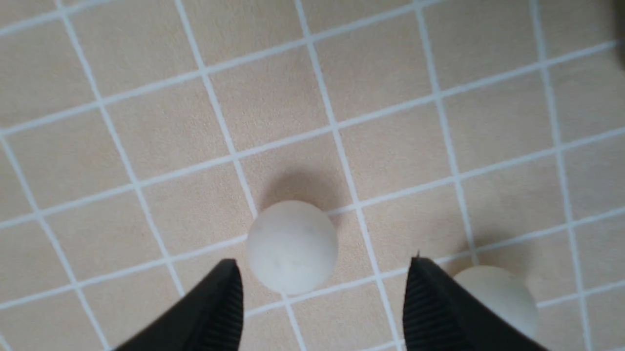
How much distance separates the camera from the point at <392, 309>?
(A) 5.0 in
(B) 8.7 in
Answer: (B)
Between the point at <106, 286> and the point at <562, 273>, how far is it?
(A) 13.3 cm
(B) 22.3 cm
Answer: (B)
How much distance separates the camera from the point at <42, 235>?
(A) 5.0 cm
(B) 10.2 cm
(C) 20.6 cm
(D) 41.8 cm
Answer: (C)
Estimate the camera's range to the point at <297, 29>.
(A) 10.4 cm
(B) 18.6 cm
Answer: (B)
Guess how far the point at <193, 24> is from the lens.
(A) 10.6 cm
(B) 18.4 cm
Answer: (B)
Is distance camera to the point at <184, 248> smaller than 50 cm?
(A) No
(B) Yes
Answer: (B)
